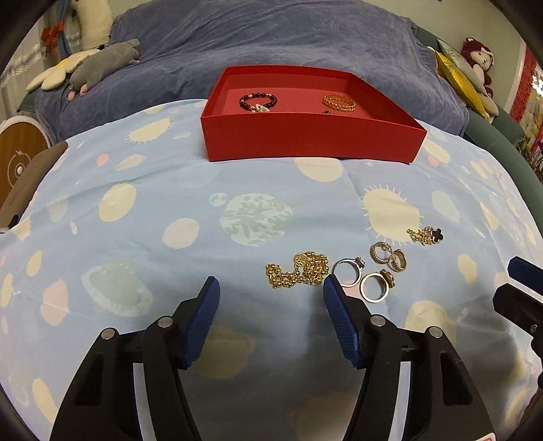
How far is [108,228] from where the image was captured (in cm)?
14.1

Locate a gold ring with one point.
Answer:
(375,290)

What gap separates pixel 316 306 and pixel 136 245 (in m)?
0.134

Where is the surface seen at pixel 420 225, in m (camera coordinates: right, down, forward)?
(0.136, -0.003, 0.160)

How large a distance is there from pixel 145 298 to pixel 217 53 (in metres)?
0.904

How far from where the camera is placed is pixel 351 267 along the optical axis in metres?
0.136

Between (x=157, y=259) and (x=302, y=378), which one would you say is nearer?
(x=302, y=378)

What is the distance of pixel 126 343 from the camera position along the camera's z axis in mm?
61

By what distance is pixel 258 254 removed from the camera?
137 mm

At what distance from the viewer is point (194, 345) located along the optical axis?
0.072m

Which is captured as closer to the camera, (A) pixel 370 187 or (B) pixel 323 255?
(B) pixel 323 255

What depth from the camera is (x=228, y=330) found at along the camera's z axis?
108mm

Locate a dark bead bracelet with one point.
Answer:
(258, 100)

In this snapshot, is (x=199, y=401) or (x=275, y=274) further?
(x=275, y=274)

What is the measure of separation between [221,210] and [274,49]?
0.855 metres

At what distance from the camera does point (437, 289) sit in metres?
0.124

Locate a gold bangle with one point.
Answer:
(339, 102)

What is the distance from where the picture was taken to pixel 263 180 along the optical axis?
177 millimetres

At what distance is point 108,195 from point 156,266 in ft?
0.358

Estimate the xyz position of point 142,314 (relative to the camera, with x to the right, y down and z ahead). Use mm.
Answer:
(-83, 55, 106)

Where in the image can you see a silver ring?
[348, 269]

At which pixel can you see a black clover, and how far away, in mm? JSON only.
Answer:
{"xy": [426, 234], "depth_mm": 154}

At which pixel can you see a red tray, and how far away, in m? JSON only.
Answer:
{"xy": [305, 142], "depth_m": 0.186}
